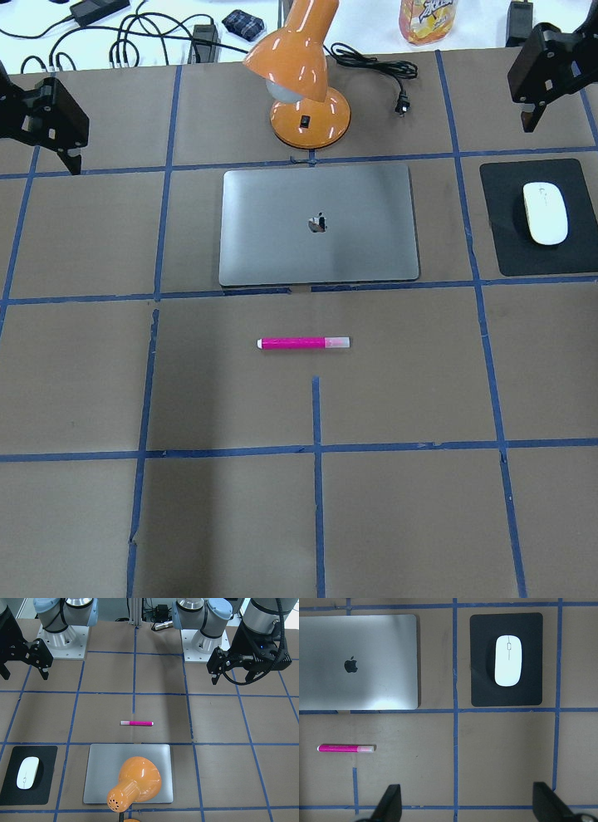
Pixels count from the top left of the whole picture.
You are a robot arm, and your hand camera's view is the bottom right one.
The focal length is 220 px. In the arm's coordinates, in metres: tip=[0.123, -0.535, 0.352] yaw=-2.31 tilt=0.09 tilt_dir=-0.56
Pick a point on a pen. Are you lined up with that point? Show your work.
Pen: pixel (345, 748)
Where the gripper would land: (457, 730)
Gap right in the image ≈ -0.265 m
Gap up in the image ≈ -0.039 m
Image right, in the arm's axes = (cos(yaw), sin(yaw)) = (cos(-2.31), sin(-2.31)) = (-0.674, -0.739)
Image up, in the arm's axes = (-sin(yaw), cos(yaw)) = (0.739, -0.674)
Move = gap right × image right + gap up × image up = -0.265 × (-0.674, -0.739) + (-0.039) × (0.739, -0.674) = (0.150, 0.222) m
Target = tip + move = (0.123, -0.535) + (0.150, 0.222) = (0.273, -0.313) m
Distance to move = √(0.150² + 0.222²) = 0.268 m
Lined up (within 0.02 m)? 0.268 ≥ 0.02, so no
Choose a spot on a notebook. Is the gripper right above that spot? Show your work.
Notebook: pixel (383, 662)
Where the gripper would land: (457, 730)
Gap right in the image ≈ -0.167 m
Gap up in the image ≈ 0.160 m
Image right, in the arm's axes = (cos(yaw), sin(yaw)) = (cos(-2.31), sin(-2.31)) = (-0.674, -0.739)
Image up, in the arm's axes = (-sin(yaw), cos(yaw)) = (0.739, -0.674)
Move = gap right × image right + gap up × image up = -0.167 × (-0.674, -0.739) + 0.160 × (0.739, -0.674) = (0.231, 0.016) m
Target = tip + move = (0.123, -0.535) + (0.231, 0.016) = (0.354, -0.519) m
Distance to move = √(0.231² + 0.016²) = 0.232 m
Lined up (within 0.02 m)? 0.232 ≥ 0.02, so no
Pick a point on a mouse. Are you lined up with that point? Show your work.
Mouse: pixel (508, 660)
Where the gripper would land: (457, 730)
Gap right in the image ≈ 0.116 m
Gap up in the image ≈ 0.157 m
Image right, in the arm's axes = (cos(yaw), sin(yaw)) = (cos(-2.31), sin(-2.31)) = (-0.674, -0.739)
Image up, in the arm's axes = (-sin(yaw), cos(yaw)) = (0.739, -0.674)
Move = gap right × image right + gap up × image up = 0.116 × (-0.674, -0.739) + 0.157 × (0.739, -0.674) = (0.038, -0.192) m
Target = tip + move = (0.123, -0.535) + (0.038, -0.192) = (0.161, -0.727) m
Distance to move = √(0.038² + (-0.192)²) = 0.196 m
Lined up (within 0.02 m)? 0.196 ≥ 0.02, so no
